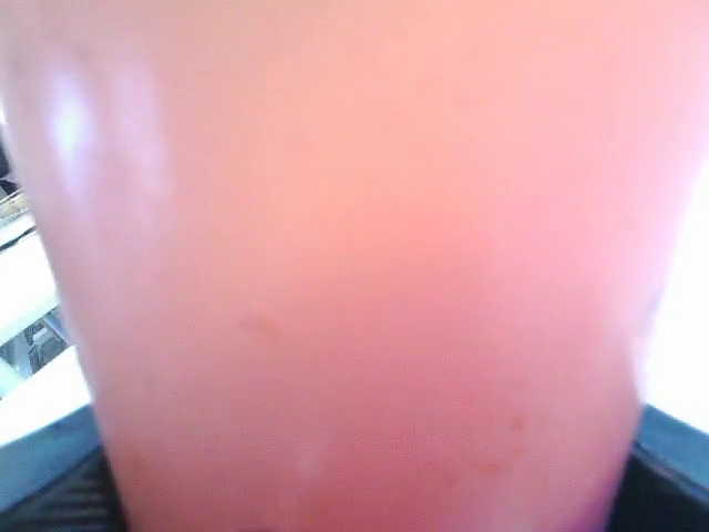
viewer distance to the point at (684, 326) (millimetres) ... 303
